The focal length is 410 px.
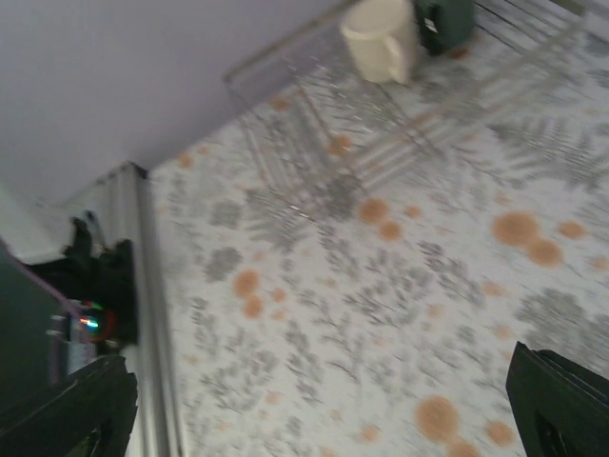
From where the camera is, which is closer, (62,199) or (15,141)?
(15,141)

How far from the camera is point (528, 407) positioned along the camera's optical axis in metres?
0.09

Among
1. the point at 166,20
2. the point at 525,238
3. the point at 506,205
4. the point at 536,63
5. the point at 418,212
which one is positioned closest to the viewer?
the point at 525,238

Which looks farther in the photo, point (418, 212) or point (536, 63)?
point (536, 63)

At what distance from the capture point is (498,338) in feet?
1.29

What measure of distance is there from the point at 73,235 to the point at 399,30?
510 mm

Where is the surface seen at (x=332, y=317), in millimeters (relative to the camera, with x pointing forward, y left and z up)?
(478, -34, -104)

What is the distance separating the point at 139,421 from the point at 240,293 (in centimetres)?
19.6

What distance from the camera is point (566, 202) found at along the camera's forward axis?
17.15 inches

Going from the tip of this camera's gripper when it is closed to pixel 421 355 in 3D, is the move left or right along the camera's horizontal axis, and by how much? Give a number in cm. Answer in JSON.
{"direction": "right", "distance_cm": 11.4}

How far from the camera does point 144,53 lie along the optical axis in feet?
2.30

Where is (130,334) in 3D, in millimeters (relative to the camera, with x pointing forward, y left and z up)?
(581, 243, -149)

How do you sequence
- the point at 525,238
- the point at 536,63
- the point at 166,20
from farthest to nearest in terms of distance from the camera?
the point at 166,20 > the point at 536,63 > the point at 525,238

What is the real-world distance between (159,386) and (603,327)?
1.646ft

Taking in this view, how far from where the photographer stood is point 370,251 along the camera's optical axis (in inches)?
19.86

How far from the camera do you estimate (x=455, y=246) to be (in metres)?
0.46

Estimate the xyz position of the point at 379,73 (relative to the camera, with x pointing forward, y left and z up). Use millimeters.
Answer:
(607, -112, 231)

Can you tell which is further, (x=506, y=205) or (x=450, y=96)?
(x=450, y=96)

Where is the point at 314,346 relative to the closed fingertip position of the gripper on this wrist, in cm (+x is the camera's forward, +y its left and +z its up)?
(37.4, -0.6, -10.0)

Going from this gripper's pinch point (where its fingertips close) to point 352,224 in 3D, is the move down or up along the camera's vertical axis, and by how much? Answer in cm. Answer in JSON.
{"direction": "up", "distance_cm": 4.0}

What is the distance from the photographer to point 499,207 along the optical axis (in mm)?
466

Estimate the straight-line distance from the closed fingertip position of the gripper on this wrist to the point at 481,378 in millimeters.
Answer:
346

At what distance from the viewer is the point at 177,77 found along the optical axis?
749 mm

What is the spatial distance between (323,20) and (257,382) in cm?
57.5

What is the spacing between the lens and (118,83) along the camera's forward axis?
72.5 centimetres

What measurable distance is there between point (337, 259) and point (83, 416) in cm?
44.9

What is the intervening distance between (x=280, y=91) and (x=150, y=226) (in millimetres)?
338
